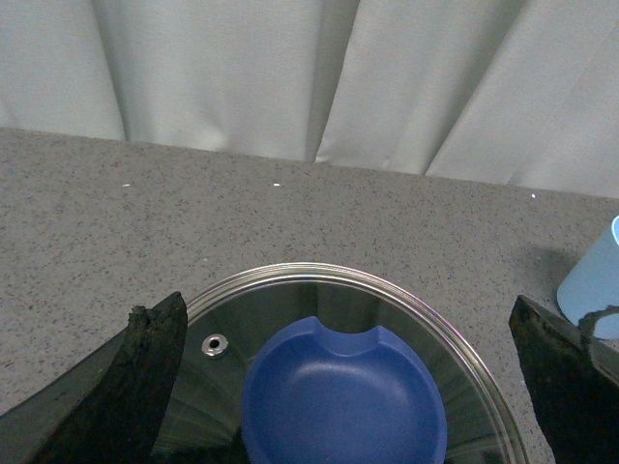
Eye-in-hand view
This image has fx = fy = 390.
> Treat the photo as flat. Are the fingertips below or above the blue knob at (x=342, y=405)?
above
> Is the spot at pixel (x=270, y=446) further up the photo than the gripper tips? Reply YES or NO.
NO
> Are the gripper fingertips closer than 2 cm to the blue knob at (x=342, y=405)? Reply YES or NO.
NO
